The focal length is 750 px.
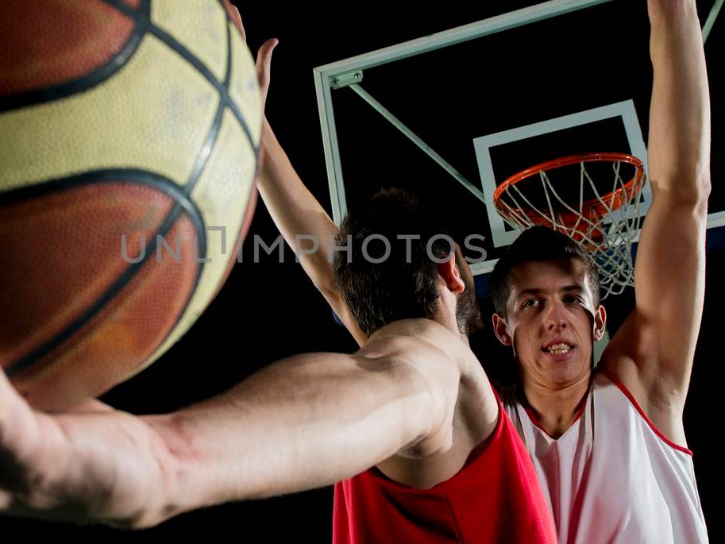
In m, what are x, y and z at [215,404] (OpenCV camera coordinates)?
(-0.12, 0.11, 0.62)

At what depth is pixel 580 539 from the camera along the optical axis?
6.09 feet

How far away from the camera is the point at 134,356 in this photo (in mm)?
663

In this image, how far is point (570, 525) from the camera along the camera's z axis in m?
1.88

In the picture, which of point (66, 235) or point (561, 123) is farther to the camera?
point (561, 123)

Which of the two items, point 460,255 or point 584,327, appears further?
point 584,327

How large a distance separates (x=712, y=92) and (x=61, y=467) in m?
4.34

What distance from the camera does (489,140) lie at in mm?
3158

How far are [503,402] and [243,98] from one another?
1601mm

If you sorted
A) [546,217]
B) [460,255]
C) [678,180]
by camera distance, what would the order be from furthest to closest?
[546,217] → [678,180] → [460,255]

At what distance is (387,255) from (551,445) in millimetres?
983

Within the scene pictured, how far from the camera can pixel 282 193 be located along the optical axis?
197 cm

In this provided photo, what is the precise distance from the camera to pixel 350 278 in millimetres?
1326

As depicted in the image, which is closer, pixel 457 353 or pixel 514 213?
pixel 457 353

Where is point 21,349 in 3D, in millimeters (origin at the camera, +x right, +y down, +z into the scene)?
(-270, 62, 575)

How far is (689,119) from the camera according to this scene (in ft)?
5.76

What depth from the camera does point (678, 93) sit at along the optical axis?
173 centimetres

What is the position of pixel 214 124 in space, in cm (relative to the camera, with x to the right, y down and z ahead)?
(-14, -14, 67)

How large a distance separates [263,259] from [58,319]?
433 cm

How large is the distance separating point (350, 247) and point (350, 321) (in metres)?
0.50

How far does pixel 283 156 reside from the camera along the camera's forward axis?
2.07 m

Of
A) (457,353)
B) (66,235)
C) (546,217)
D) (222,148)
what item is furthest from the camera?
(546,217)

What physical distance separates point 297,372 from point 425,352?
289 mm
